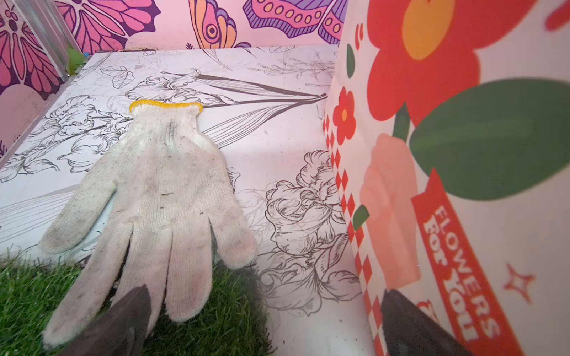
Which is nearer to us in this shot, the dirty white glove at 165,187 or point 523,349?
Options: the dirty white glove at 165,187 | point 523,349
point 523,349
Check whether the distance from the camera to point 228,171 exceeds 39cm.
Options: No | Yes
No
